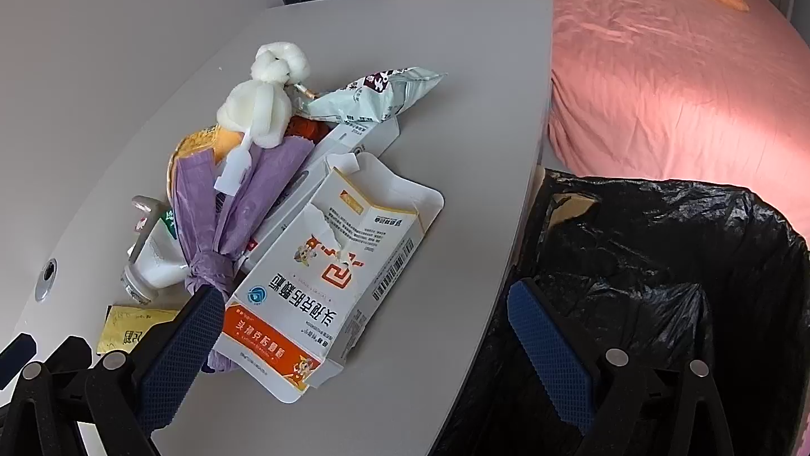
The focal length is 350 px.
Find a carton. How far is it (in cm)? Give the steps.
Pixel: (295, 319)
Opposite edges: (274, 243), (377, 307)
Span in pixels = √((377 - 274)² + (307 - 243)²) = 121 px
Physical span ≈ 6.3 cm
Distance = focal length · physical span / span in pixels = 350 · 6.3 / 121 = 18.2 cm
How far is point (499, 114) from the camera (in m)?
0.242
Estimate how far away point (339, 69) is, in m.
0.340
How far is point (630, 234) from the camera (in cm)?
29.7
